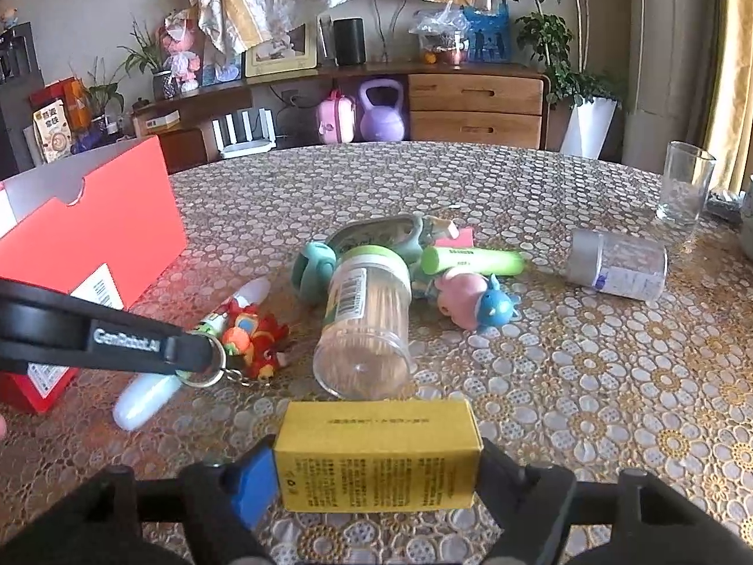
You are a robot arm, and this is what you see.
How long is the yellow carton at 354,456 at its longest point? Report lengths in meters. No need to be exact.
Approximately 0.06 m.

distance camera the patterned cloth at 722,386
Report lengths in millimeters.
The camera is 199 mm from the patterned cloth at 722,386.

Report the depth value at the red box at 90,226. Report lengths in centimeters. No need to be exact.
It's 24 cm away.

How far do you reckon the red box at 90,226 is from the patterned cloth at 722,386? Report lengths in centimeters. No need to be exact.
approx 42 cm

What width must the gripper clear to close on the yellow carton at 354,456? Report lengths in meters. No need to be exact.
I'd say 0.03 m.

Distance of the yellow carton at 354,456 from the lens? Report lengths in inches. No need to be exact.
5 in.

